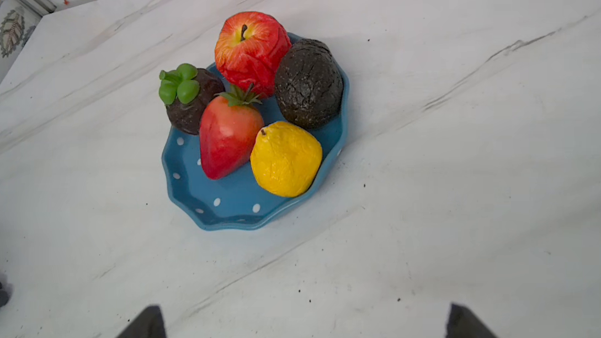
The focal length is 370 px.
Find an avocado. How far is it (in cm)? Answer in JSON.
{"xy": [307, 73], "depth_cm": 29.6}
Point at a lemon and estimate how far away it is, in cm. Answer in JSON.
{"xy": [285, 156], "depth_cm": 28.0}
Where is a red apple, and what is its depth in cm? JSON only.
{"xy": [252, 46], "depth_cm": 32.6}
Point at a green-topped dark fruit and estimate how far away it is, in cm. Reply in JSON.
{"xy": [190, 87], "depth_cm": 34.4}
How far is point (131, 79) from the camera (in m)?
0.51
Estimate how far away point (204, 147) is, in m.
0.33
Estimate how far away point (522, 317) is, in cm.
22.1
